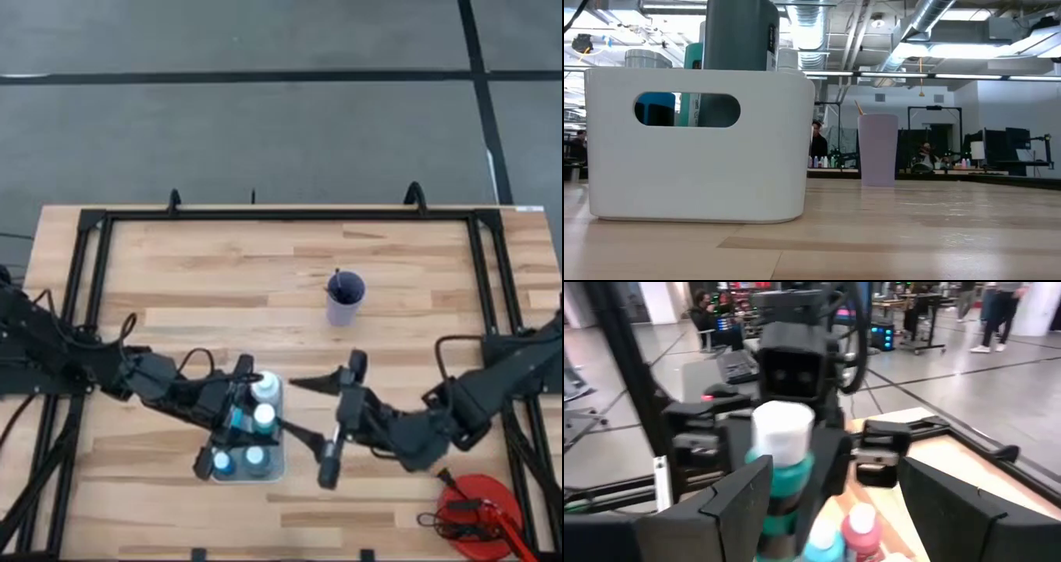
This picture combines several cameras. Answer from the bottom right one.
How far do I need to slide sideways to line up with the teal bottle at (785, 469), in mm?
left: 23
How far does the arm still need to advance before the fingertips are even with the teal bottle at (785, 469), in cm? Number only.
0.8
